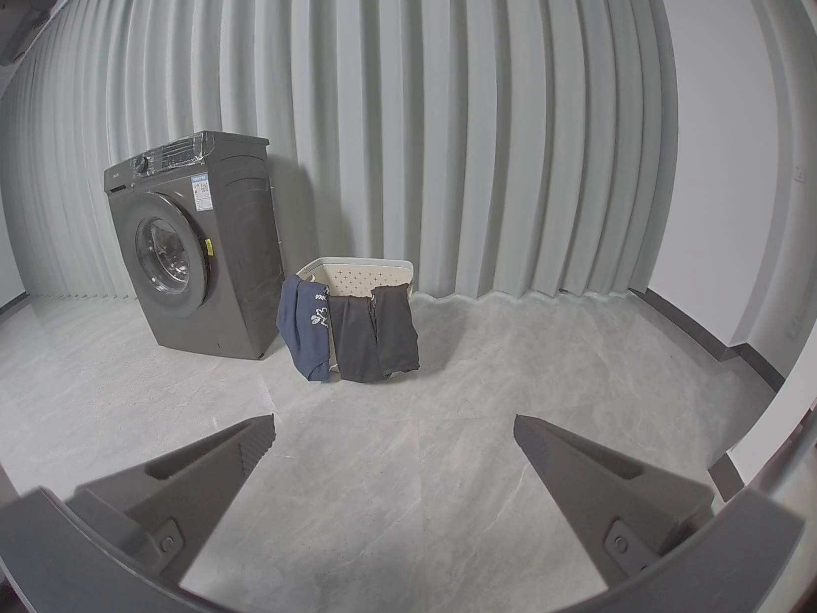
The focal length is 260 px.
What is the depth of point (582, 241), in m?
1.218
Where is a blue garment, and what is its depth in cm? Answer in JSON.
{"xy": [303, 322], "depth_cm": 75.7}
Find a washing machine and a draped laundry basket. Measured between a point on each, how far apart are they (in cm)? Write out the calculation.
Washing machine: at (190, 203), depth ≈ 66.7 cm
Draped laundry basket: at (349, 277), depth ≈ 99.1 cm
Difference in the image plane ≈ 52.2 cm
Depth difference = 99.1 - 66.7 = 32.4 cm
Total distance = √(difference in the image plane² + depth difference²) = √(52.2² + 32.4²) = 61.4 cm
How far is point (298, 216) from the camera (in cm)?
124.7
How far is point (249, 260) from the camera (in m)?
0.882
